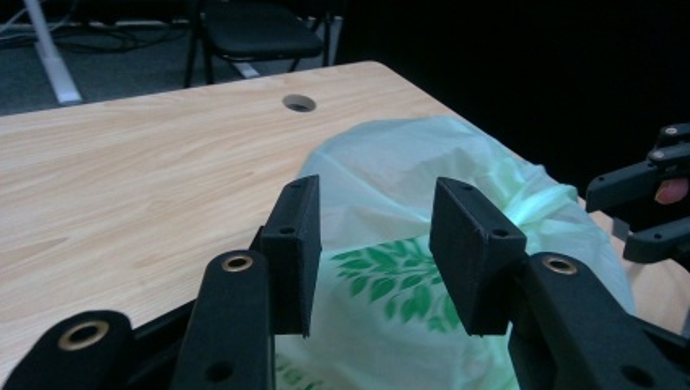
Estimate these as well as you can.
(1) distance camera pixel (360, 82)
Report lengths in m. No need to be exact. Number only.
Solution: 0.62
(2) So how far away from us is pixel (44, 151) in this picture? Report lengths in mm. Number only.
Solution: 350
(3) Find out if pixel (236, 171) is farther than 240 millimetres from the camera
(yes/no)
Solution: yes
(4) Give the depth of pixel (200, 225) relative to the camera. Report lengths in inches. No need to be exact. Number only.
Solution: 13
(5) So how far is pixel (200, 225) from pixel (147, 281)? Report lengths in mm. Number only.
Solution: 69
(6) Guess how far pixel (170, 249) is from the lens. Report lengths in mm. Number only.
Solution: 305
